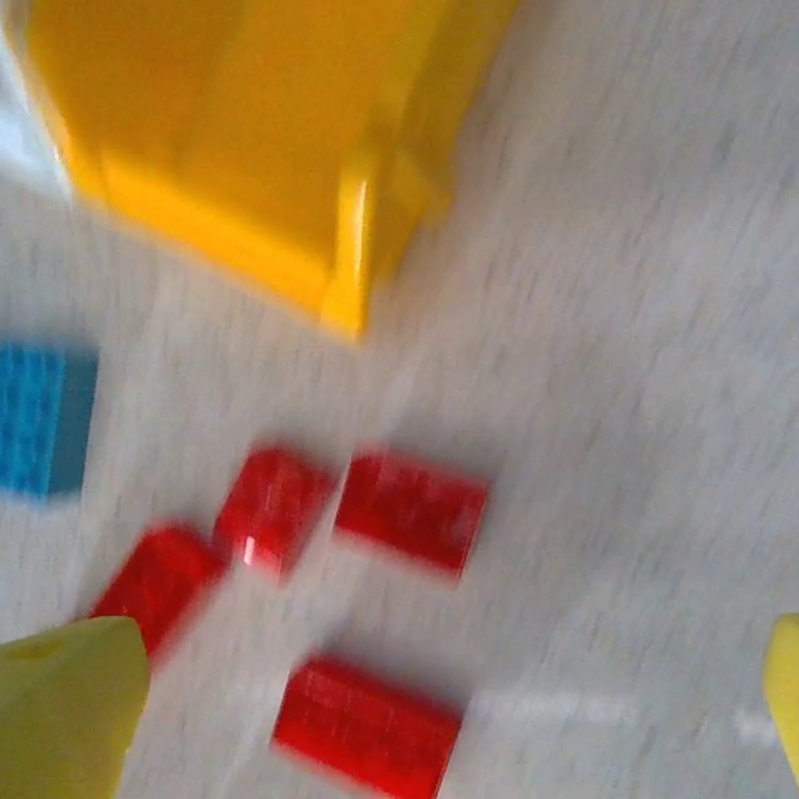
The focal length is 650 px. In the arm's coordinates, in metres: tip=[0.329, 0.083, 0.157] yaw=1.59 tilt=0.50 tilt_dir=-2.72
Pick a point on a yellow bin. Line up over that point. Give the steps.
Yellow bin: at (242, 133)
Where the gripper would land: (536, 501)
Error right in the picture ≈ -0.109 m
Error up in the picture ≈ 0.140 m
Picture right, in the arm's axes = (cos(yaw), sin(yaw)) = (cos(1.59), sin(1.59)) = (-0.019, 1.000)
Picture up, in the arm's axes = (-sin(yaw), cos(yaw)) = (-1.000, -0.019)
Move = error right × picture right + error up × picture up = -0.109 × (-0.019, 1.000) + 0.140 × (-1.000, -0.019) = (-0.138, -0.112) m
New position = tip + move = (0.329, 0.083) + (-0.138, -0.112) = (0.191, -0.029) m
Distance to move = √((-0.138)² + (-0.112)²) = 0.178 m
Lined up to begin with (within 0.02 m)? 0.178 ≥ 0.02, so no
